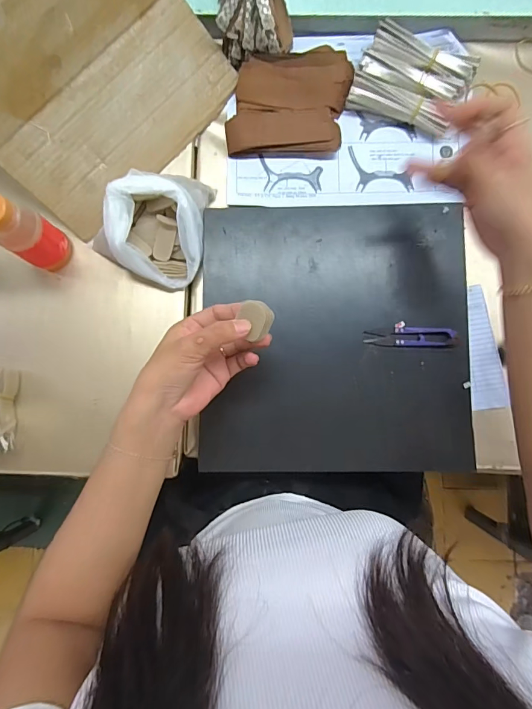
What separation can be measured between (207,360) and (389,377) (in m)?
0.205

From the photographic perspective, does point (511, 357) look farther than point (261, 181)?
No

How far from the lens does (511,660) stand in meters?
0.188

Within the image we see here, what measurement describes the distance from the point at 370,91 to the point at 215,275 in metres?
0.279

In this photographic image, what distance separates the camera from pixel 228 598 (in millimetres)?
228

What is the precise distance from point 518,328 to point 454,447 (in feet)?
0.473

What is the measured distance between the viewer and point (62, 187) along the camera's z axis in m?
0.451

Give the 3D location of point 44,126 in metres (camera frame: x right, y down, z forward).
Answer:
(-0.244, -0.251, 0.432)

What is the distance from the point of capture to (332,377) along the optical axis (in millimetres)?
436

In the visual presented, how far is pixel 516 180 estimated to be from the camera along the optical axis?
1.025ft

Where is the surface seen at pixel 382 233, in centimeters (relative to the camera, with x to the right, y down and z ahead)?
(13.5, -14.0, 45.2)

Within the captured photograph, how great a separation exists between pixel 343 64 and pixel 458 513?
1140 millimetres

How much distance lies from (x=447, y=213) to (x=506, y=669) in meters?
0.420

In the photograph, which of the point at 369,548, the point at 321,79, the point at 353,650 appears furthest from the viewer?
the point at 321,79

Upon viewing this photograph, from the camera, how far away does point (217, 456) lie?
0.427 m

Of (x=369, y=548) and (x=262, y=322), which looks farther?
(x=262, y=322)

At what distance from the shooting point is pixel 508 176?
0.315 m

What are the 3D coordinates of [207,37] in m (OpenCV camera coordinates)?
(-0.070, -0.377, 0.466)

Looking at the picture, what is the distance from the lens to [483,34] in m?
0.483

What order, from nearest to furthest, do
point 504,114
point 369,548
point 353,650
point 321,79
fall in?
1. point 353,650
2. point 369,548
3. point 504,114
4. point 321,79

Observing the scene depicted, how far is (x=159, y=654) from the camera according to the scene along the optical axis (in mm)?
202

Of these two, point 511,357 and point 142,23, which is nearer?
point 511,357

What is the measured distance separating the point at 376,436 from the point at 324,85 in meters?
0.414
